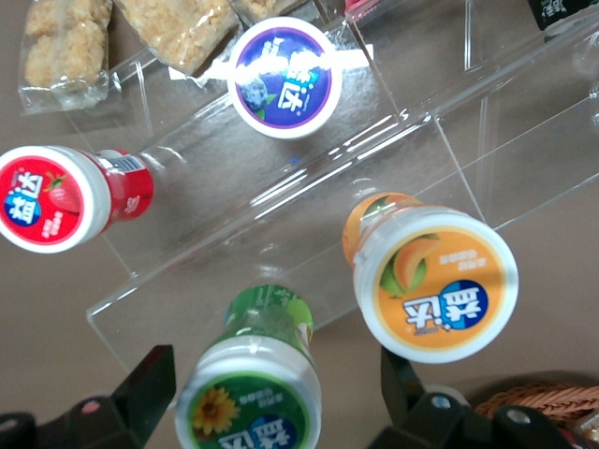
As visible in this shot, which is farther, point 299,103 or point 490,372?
point 490,372

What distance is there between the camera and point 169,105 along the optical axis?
333 millimetres

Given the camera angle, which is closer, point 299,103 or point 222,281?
point 299,103

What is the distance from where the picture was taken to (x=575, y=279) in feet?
1.182

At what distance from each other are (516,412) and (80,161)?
0.207 m

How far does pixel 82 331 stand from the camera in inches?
14.80

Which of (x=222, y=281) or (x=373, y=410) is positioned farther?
(x=373, y=410)

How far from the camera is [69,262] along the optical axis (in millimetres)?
362

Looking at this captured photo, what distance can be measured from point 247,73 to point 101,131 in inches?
9.40

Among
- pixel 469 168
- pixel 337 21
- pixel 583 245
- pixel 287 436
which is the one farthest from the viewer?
pixel 583 245

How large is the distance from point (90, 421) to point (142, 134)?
298mm

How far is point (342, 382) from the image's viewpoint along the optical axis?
38.3 centimetres

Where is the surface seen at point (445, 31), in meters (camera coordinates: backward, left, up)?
(-0.319, -0.126, 0.173)

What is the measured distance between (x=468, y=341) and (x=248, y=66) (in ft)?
0.482

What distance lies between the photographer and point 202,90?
330 millimetres

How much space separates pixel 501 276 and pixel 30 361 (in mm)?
463

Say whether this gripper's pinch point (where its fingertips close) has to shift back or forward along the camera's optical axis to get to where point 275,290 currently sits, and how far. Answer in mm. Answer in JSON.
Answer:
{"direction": "forward", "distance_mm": 43}

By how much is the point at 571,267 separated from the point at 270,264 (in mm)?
325

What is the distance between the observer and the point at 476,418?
0.318 feet

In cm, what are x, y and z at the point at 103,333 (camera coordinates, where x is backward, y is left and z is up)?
(-21.5, 12.0, -6.5)

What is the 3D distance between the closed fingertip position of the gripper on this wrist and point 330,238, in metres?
0.073

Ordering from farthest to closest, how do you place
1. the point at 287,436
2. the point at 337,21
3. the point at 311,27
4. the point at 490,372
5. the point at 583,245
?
the point at 490,372 > the point at 583,245 > the point at 337,21 > the point at 311,27 > the point at 287,436

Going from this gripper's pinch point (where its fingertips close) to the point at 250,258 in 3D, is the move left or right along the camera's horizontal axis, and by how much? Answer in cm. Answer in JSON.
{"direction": "left", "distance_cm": 2.1}

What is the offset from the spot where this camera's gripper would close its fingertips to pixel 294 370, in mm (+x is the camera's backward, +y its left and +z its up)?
(23, -6, 0)

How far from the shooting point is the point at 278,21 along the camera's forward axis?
0.535 feet

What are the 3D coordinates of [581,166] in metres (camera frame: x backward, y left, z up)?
(-0.200, -0.156, 0.033)

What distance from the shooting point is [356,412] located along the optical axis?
39.0 cm
